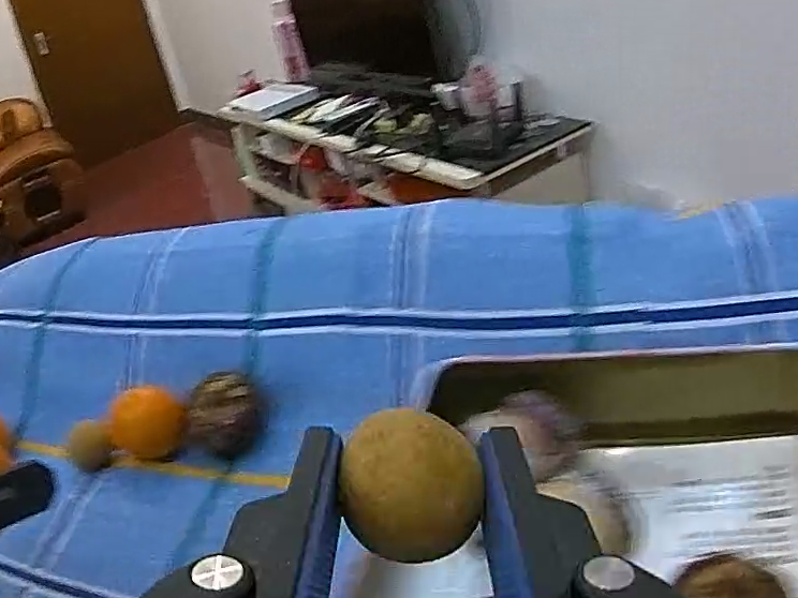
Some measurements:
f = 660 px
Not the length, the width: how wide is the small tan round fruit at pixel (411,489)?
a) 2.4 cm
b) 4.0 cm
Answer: a)
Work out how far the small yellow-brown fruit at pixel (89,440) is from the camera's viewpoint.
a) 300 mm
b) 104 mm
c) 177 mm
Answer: a)
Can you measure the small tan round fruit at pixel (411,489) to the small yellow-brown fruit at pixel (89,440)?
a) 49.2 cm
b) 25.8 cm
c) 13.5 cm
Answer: b)
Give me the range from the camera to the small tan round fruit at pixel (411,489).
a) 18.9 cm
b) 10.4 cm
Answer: b)
